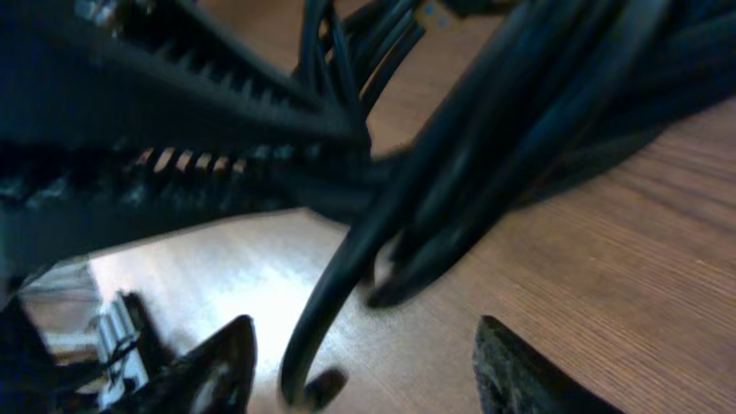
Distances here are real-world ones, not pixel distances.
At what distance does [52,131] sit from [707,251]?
0.239 m

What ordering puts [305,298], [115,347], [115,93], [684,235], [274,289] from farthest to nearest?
[115,347]
[274,289]
[305,298]
[684,235]
[115,93]

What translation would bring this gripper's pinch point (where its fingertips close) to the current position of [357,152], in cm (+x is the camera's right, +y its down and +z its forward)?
(-0.2, -4.9, 0.2)

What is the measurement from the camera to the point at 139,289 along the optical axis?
46.1 cm

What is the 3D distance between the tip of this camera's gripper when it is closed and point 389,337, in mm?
164

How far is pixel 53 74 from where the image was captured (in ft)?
0.181

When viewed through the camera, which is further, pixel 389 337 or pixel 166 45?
pixel 389 337

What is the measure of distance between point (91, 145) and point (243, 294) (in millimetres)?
304

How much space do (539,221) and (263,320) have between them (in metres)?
0.234

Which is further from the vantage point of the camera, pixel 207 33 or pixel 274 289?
pixel 274 289

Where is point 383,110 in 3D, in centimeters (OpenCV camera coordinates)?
(1.6, -8.0, 31.5)

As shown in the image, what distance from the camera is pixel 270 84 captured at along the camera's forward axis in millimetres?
97

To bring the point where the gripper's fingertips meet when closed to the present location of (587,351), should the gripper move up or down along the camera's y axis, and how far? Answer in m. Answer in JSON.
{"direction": "down", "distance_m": 0.038}

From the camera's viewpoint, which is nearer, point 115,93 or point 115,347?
point 115,93

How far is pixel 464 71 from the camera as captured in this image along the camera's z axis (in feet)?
0.917

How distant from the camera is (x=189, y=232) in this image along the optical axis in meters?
0.436

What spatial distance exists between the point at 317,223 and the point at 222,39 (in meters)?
0.232

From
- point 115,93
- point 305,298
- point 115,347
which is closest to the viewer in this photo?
point 115,93

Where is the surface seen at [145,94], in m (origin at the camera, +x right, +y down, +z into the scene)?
(-0.038, -0.019, 0.063)

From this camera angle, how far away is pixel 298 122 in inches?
3.39

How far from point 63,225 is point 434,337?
20.5 centimetres

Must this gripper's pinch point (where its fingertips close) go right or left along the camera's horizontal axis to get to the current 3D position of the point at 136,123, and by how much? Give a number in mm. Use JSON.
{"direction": "left", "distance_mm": 41}

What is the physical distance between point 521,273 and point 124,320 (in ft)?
1.407

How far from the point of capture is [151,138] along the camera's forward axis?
6.9 centimetres

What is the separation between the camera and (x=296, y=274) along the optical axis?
317 millimetres

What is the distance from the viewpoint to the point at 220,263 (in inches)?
15.05

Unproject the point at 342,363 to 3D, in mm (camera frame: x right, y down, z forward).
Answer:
(-16, 113, 264)
